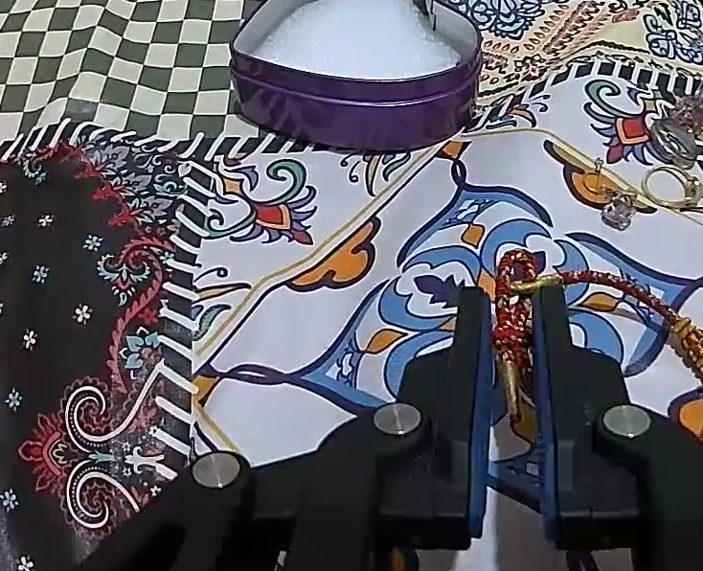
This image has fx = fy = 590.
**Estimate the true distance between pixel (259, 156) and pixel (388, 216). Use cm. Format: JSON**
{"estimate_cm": 6.1}

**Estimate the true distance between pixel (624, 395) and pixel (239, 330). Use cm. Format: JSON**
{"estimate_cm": 12.0}

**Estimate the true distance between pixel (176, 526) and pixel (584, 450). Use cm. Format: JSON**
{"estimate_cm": 5.6}

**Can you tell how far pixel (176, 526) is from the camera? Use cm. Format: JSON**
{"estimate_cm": 7.0}

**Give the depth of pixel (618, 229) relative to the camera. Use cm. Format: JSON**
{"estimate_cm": 16.8}

